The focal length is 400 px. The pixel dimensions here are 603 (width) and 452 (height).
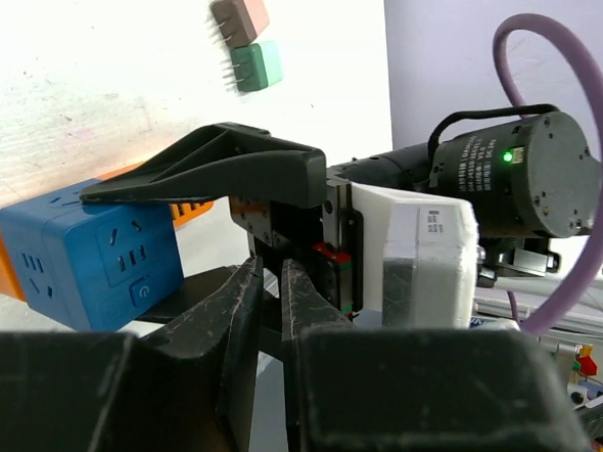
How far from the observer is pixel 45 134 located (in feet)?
0.791

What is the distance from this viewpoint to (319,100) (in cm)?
51.8

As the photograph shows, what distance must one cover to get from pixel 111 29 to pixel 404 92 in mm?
591

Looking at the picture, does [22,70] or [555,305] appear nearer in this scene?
[555,305]

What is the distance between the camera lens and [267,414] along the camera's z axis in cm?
48.9

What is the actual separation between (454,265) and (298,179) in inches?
2.50

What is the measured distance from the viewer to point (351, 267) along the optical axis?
17.7cm

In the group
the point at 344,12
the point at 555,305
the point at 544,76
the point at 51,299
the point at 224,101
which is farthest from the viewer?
the point at 544,76

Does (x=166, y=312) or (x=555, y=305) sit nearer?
(x=555, y=305)

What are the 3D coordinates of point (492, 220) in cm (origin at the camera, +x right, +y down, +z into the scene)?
(8.8, -0.3, 18.8)

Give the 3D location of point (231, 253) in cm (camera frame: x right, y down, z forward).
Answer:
(-7.0, 2.7, 40.2)

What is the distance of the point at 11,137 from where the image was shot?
0.225 metres

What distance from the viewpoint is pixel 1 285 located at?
0.214 meters

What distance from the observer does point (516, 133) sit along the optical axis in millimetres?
176

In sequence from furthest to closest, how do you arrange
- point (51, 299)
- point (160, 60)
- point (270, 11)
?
point (270, 11) → point (160, 60) → point (51, 299)

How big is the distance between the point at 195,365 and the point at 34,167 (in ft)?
0.798

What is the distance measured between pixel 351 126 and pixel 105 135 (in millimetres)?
400

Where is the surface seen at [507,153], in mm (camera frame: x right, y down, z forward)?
(89, -31, 175)

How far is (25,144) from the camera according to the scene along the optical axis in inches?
9.13

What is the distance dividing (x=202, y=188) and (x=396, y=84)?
0.667 metres

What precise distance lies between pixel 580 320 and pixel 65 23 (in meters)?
0.746

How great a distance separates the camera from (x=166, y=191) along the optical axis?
0.178 metres

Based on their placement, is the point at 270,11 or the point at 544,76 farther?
the point at 544,76
